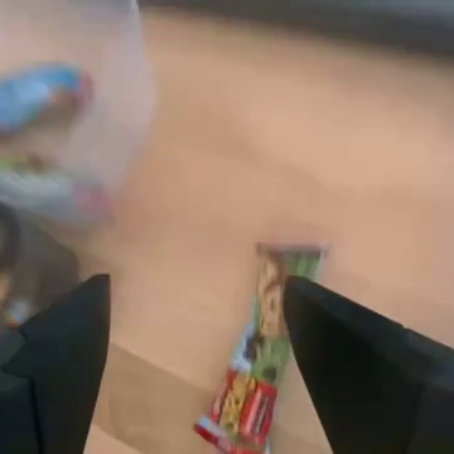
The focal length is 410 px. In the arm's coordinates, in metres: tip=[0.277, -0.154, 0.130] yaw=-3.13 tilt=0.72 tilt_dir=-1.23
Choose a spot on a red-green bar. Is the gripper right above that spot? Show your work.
Red-green bar: at (251, 366)
Going straight down, the gripper lands at: (252, 328)
Gap right in the image ~ -0.001 m
Gap up in the image ~ -0.021 m
Image right, in the arm's axes = (cos(yaw), sin(yaw)) = (cos(-3.13), sin(-3.13)) = (-1.000, -0.012)
Image up, in the arm's axes = (-sin(yaw), cos(yaw)) = (0.012, -1.000)
Move = gap right * image right + gap up * image up = -0.001 * (-1.000, -0.012) + (-0.021) * (0.012, -1.000) = (0.001, 0.021) m
Target = tip + move = (0.277, -0.154) + (0.001, 0.021) = (0.278, -0.133) m
Length of the move = sqrt(0.001**2 + 0.021**2) = 0.021 m
Lined up (within 0.02 m)? 0.021 >= 0.02, so no
